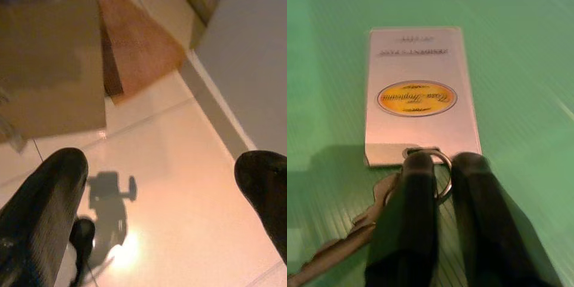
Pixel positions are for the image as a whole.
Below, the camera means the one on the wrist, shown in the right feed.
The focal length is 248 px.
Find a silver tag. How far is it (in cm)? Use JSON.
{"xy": [417, 93], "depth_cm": 11.4}
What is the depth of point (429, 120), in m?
0.11
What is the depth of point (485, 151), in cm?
10.7
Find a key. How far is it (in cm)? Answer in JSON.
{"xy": [343, 254], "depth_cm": 8.7}
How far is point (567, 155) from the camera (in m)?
0.11
